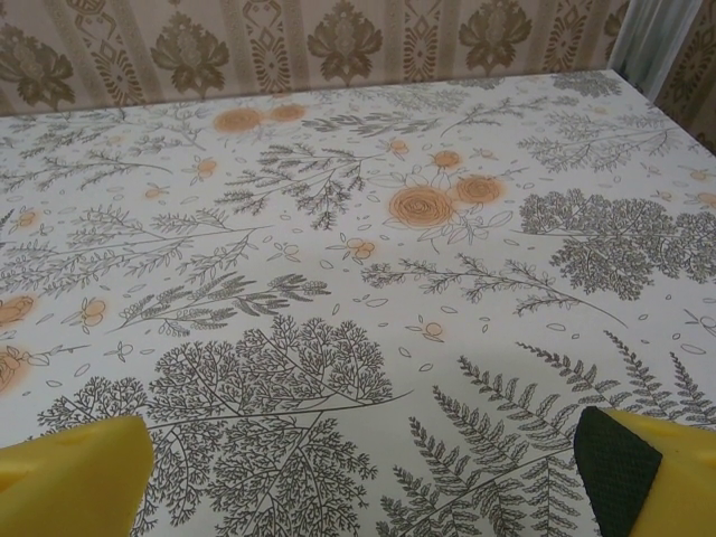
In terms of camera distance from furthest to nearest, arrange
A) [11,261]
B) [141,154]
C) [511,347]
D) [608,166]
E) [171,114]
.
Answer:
[171,114] > [141,154] > [608,166] > [11,261] > [511,347]

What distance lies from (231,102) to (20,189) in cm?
17.1

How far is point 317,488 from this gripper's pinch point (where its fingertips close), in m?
0.087

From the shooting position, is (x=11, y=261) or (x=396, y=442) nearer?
(x=396, y=442)

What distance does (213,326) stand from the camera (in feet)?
0.714

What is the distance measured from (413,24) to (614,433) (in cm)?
39.4

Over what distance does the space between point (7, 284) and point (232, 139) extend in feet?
0.576

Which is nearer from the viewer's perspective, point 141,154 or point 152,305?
point 152,305

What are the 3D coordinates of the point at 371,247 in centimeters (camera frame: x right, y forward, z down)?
(0.6, 25.2, -1.2)

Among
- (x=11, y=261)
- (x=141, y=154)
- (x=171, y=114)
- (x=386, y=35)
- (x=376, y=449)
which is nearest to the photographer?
(x=376, y=449)

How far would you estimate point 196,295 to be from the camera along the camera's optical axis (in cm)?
23.1

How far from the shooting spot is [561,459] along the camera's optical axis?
169mm

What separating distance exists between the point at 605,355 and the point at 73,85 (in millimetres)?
471

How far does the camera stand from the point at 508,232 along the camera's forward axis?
257 mm

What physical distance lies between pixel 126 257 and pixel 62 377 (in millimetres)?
77

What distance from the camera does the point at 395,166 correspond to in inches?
12.06

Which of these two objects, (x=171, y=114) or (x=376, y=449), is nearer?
(x=376, y=449)

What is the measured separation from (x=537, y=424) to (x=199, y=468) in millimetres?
137

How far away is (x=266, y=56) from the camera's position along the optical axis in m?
0.394

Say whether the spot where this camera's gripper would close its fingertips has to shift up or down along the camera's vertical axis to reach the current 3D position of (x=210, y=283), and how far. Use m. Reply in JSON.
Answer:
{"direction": "up", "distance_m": 0.027}

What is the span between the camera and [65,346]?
0.212 metres

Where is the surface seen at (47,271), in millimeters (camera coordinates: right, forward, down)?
(-180, 247, 2)

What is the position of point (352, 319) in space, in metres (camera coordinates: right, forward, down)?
(-0.004, 0.218, 0.025)

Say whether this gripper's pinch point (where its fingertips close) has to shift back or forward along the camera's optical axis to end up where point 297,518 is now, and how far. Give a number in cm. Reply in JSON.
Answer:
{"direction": "forward", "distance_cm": 6.4}

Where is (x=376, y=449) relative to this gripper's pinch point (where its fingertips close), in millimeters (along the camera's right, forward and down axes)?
(5, 80, 37)

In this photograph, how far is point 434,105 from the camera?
0.362m

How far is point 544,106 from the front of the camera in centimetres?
35.7
